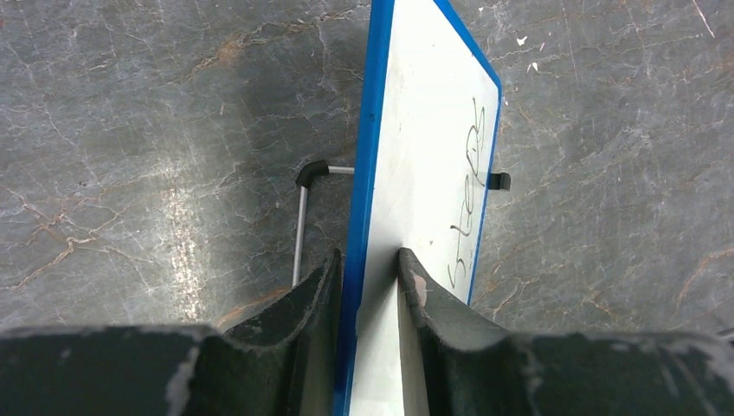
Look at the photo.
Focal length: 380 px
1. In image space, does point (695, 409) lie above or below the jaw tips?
Below.
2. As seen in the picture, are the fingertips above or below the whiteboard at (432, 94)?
Below.
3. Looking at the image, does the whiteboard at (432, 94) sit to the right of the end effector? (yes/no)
Yes.
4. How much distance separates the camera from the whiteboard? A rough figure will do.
Roughly 0.16 m.
